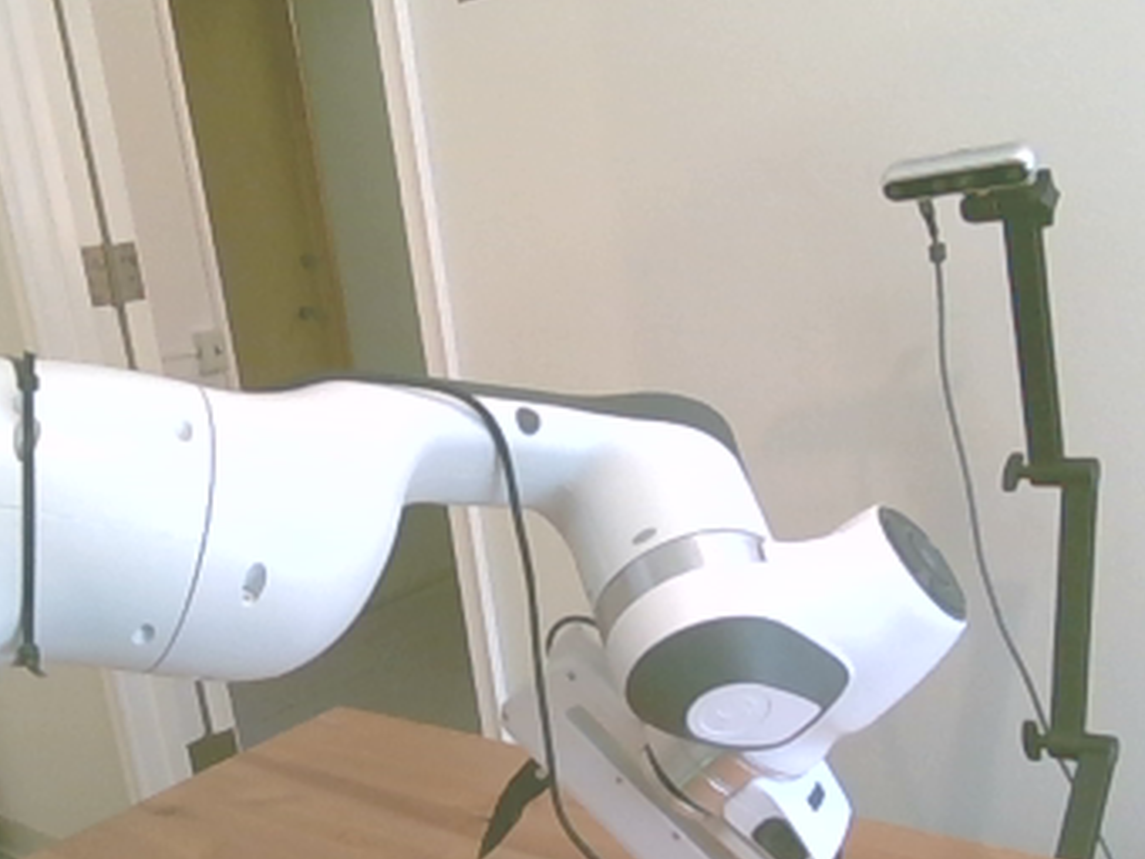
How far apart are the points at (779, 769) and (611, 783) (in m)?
0.111
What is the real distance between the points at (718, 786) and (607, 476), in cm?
17.7
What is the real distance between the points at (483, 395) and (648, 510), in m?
0.093
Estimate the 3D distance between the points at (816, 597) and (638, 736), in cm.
17.0
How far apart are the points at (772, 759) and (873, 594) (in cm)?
11.4
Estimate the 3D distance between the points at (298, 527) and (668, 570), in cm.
19.8
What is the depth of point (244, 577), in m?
0.451
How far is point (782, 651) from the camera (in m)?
0.587
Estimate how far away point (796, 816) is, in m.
0.700
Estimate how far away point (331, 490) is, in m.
0.472
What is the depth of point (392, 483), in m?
0.500
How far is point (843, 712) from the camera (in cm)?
65.0
